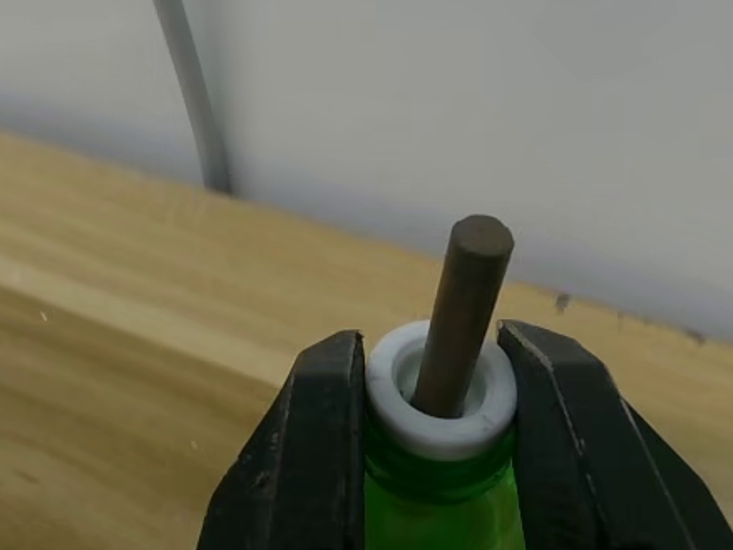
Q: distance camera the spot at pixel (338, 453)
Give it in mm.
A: about 68 millimeters
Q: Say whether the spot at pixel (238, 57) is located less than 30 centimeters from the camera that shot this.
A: yes
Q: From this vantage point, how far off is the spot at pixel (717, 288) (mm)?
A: about 168 millimeters
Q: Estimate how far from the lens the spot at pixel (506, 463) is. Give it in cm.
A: about 9 centimeters
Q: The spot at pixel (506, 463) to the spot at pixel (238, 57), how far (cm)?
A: about 14 centimeters
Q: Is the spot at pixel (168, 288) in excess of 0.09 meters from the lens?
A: yes
